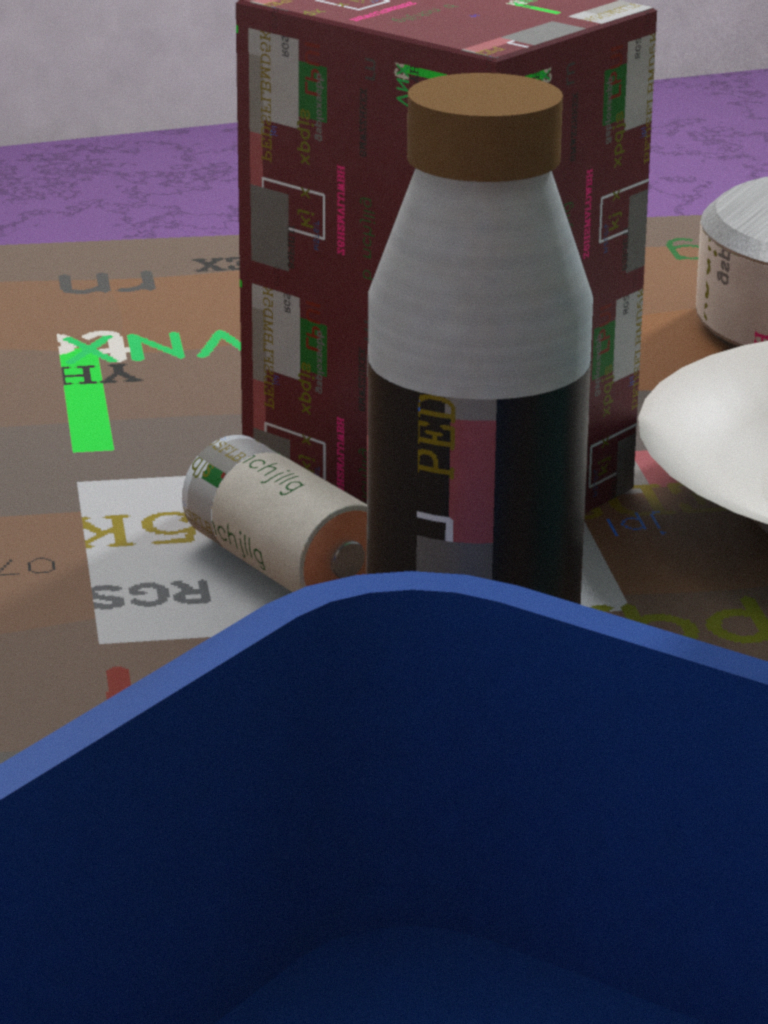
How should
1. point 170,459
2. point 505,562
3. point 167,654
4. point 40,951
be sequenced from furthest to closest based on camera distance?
point 170,459 > point 167,654 > point 505,562 > point 40,951

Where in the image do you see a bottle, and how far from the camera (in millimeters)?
(480, 347), 534 millimeters

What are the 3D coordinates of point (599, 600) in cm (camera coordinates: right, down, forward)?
(5.0, 2.0, 64.0)

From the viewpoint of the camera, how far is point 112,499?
2.263 feet

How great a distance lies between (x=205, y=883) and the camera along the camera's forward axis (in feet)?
1.535

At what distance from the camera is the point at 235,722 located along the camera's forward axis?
1.520ft

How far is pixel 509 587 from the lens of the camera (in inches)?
18.98

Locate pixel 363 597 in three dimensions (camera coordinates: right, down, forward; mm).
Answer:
(-4, 15, 480)

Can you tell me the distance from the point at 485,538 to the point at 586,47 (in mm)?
138

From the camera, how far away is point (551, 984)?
493 millimetres

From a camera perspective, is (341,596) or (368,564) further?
(368,564)

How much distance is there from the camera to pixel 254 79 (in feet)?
2.144

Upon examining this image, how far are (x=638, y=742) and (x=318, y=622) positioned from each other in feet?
0.192

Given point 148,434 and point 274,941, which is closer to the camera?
point 274,941

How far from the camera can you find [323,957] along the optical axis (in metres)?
0.500

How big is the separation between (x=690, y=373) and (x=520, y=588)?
0.246 meters

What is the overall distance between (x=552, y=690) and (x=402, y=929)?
0.202ft

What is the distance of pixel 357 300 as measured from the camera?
2.146ft
